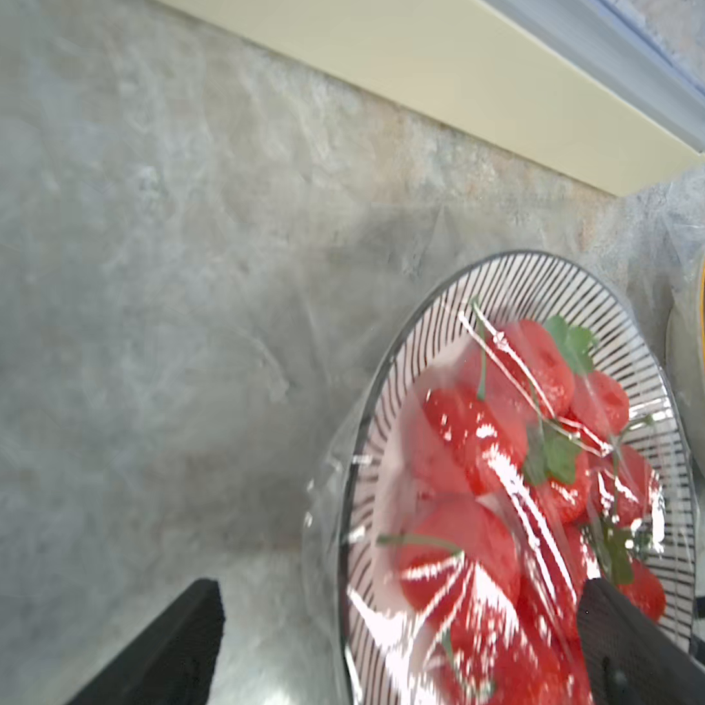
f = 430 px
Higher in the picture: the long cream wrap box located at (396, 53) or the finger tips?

The long cream wrap box located at (396, 53).

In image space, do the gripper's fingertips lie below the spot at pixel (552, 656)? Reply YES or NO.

NO.

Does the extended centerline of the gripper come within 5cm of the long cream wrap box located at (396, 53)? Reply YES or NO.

NO.

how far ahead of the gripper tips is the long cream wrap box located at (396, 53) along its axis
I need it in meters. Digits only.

0.129

